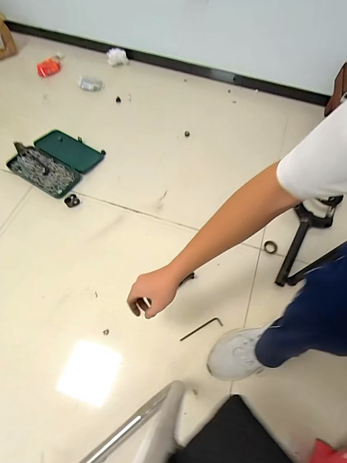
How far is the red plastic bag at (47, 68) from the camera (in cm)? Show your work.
Edges: (37, 72), (60, 62)
Physical size ≈ 10.9 cm
Apparent size = √((60 - 37)² + (72 - 62)²) = 25 px
Focal length ≈ 260 px
Distance from the camera = focal length · physical size / apparent size = 260 · 10.9 / 25 = 113.4 cm
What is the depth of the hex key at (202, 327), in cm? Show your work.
Edges: (180, 339), (222, 323)
Physical size ≈ 12.5 cm
Apparent size = √((222 - 180)² + (339 - 323)²) = 45 px
Distance from the camera = focal length · physical size / apparent size = 260 · 12.5 / 45 = 72.2 cm
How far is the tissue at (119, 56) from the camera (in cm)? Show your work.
Edges: (107, 60), (128, 60)
Physical size ≈ 9.7 cm
Apparent size = 128 - 107 = 21 px
Distance from the camera = focal length · physical size / apparent size = 260 · 9.7 / 21 = 120.1 cm
